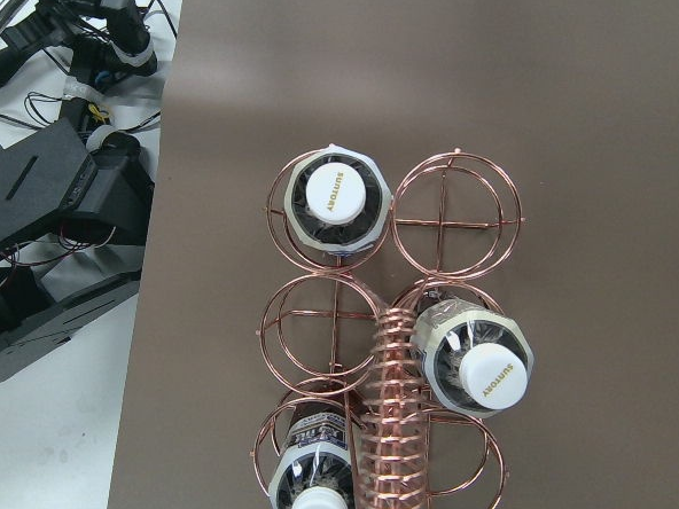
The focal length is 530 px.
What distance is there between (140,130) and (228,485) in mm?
390

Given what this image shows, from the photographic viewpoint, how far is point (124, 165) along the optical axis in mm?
505

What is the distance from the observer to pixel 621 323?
466 millimetres

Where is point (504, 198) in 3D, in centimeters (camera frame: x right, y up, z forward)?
(14.5, 4.9, 47.2)

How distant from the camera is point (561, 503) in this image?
473 millimetres

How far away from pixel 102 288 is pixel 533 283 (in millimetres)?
384

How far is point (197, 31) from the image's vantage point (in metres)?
0.490

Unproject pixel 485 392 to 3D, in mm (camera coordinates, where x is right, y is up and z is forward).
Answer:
(76, -72, 280)

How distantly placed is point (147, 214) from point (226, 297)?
12.4 cm

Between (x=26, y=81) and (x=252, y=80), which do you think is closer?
(x=252, y=80)

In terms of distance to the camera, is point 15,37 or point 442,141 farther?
point 15,37

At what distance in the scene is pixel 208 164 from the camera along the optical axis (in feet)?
1.613

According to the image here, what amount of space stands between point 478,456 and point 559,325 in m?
0.137

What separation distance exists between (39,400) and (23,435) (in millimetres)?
46

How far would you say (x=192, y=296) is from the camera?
0.495 meters

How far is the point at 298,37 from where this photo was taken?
48.4 cm

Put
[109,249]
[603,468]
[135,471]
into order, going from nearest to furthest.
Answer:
1. [603,468]
2. [135,471]
3. [109,249]

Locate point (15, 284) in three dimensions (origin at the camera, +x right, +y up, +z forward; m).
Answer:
(-0.349, -0.033, 0.566)

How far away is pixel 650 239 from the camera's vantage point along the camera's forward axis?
46.2cm

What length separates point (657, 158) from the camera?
0.461 metres

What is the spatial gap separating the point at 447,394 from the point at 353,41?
0.327 m

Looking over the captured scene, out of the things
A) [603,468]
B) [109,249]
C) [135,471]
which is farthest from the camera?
[109,249]

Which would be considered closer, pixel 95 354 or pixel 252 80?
pixel 252 80
